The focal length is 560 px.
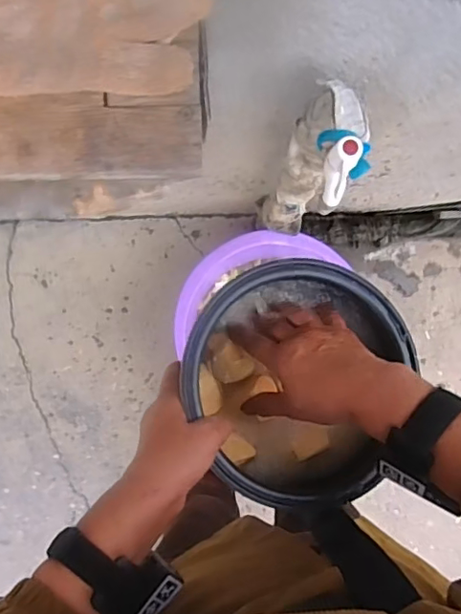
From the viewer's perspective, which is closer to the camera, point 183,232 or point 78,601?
point 78,601

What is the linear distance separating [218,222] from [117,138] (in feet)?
2.91

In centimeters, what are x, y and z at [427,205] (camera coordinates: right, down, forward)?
(39.0, -20.0, 116.6)

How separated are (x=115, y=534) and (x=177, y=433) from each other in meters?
0.08

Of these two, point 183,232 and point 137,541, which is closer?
point 137,541

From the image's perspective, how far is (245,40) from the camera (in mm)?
536

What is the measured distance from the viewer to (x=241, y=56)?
57.5 centimetres

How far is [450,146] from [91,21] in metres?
0.63

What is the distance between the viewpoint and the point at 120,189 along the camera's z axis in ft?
1.24

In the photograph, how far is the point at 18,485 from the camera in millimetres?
1216

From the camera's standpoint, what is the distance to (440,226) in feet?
3.99

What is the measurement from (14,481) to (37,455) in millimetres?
78

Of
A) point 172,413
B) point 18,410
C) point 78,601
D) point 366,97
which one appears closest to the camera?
point 78,601

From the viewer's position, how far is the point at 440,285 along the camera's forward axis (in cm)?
126.0

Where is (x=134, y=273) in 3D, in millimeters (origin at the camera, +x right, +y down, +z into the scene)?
(-215, -73, 1248)

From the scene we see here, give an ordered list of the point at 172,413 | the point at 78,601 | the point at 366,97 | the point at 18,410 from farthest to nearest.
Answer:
1. the point at 18,410
2. the point at 366,97
3. the point at 172,413
4. the point at 78,601

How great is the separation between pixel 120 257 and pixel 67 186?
0.87 m

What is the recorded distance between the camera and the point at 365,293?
497 millimetres

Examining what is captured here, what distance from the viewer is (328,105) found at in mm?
570

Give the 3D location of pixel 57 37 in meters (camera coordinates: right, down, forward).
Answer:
(-0.110, -0.169, 0.361)

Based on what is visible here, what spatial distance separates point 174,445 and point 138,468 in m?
0.03

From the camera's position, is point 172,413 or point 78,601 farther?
point 172,413

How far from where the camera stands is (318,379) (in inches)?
17.19
